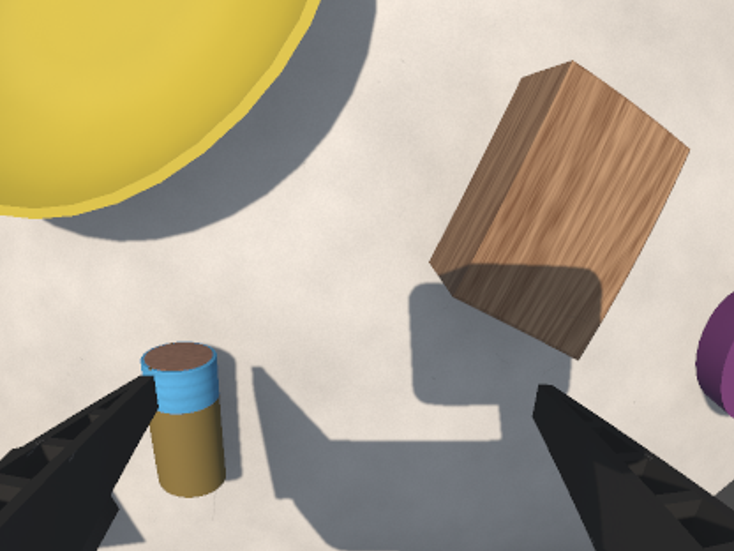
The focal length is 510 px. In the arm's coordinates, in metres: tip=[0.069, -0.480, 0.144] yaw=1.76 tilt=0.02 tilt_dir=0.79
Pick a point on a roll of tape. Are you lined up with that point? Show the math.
Roll of tape: at (733, 345)
Spot straight below the gripper: (345, 313)
Error right in the picture: about 0.147 m
Error up in the picture: about -0.002 m
Picture right, in the arm's axes = (cos(yaw), sin(yaw)) = (cos(1.76), sin(1.76)) = (-0.188, 0.982)
Picture up, in the arm's axes = (-sin(yaw), cos(yaw)) = (-0.982, -0.188)
Move = error right * picture right + error up * picture up = 0.147 * (-0.188, 0.982) + (-0.002) * (-0.982, -0.188) = (-0.026, 0.145) m
Goal = tip + move = (0.069, -0.480) + (-0.026, 0.145) = (0.043, -0.335) m
Distance to move = sqrt((-0.026)^2 + 0.145^2) = 0.147 m
Lined up (within 0.02 m)? 0.147 >= 0.02, so no
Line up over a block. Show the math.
Block: at (560, 207)
Spot straight below the gripper: (345, 313)
Error right in the picture: about 0.052 m
Error up in the picture: about 0.043 m
Picture right, in the arm's axes = (cos(yaw), sin(yaw)) = (cos(1.76), sin(1.76)) = (-0.188, 0.982)
Picture up, in the arm's axes = (-sin(yaw), cos(yaw)) = (-0.982, -0.188)
Move = error right * picture right + error up * picture up = 0.052 * (-0.188, 0.982) + 0.043 * (-0.982, -0.188) = (-0.052, 0.043) m
Goal = tip + move = (0.069, -0.480) + (-0.052, 0.043) = (0.017, -0.437) m
Distance to move = sqrt((-0.052)^2 + 0.043^2) = 0.067 m
Lined up to begin with (within 0.02 m)? 0.067 >= 0.02, so no
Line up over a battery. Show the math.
Battery: at (186, 419)
Spot straight below the gripper: (345, 313)
Error right in the picture: about -0.051 m
Error up in the picture: about -0.029 m
Picture right, in the arm's axes = (cos(yaw), sin(yaw)) = (cos(1.76), sin(1.76)) = (-0.188, 0.982)
Picture up, in the arm's axes = (-sin(yaw), cos(yaw)) = (-0.982, -0.188)
Move = error right * picture right + error up * picture up = -0.051 * (-0.188, 0.982) + (-0.029) * (-0.982, -0.188) = (0.038, -0.045) m
Goal = tip + move = (0.069, -0.480) + (0.038, -0.045) = (0.107, -0.525) m
Distance to move = sqrt(0.038^2 + (-0.045)^2) = 0.059 m
Lined up to begin with (within 0.02 m)? 0.059 >= 0.02, so no
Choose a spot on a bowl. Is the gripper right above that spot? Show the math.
Bowl: at (96, 9)
Spot straight below the gripper: (345, 313)
Error right in the picture: about -0.084 m
Error up in the picture: about 0.106 m
Picture right, in the arm's axes = (cos(yaw), sin(yaw)) = (cos(1.76), sin(1.76)) = (-0.188, 0.982)
Picture up, in the arm's axes = (-sin(yaw), cos(yaw)) = (-0.982, -0.188)
Move = error right * picture right + error up * picture up = -0.084 * (-0.188, 0.982) + 0.106 * (-0.982, -0.188) = (-0.088, -0.102) m
Goal = tip + move = (0.069, -0.480) + (-0.088, -0.102) = (-0.019, -0.582) m
Distance to move = sqrt((-0.088)^2 + (-0.102)^2) = 0.135 m
Lined up (within 0.02 m)? 0.135 >= 0.02, so no
